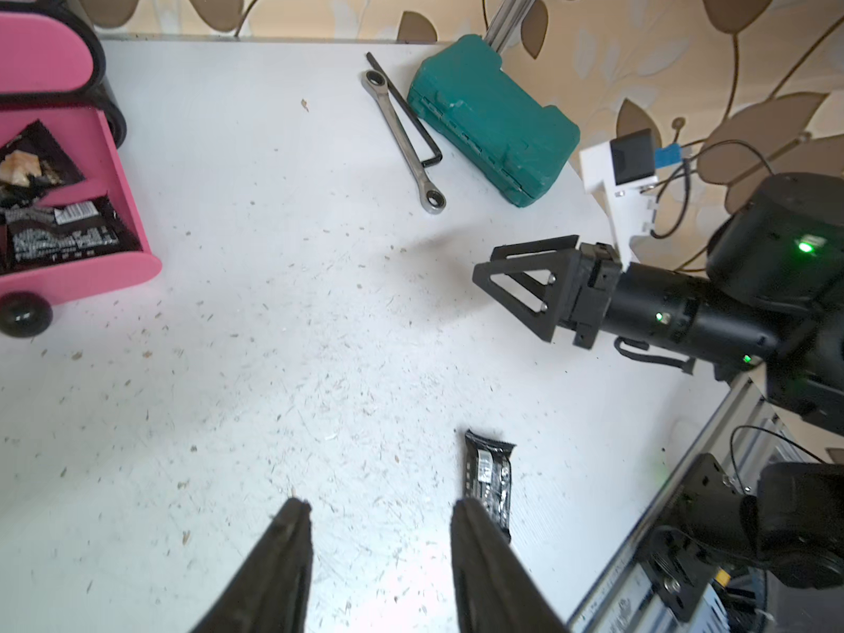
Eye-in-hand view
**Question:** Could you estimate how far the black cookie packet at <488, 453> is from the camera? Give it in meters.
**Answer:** Somewhere near 0.335 metres.

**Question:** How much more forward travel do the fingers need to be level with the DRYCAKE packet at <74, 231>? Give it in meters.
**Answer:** Looks like 0.207 metres.

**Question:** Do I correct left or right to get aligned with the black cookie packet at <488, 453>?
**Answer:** From what I can see, right.

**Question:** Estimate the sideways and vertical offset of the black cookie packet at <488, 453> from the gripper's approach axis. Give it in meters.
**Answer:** Move 0.100 metres right and 0.174 metres down.

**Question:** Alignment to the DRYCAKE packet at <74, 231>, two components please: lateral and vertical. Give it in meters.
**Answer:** 0.237 metres left and 0.018 metres up.

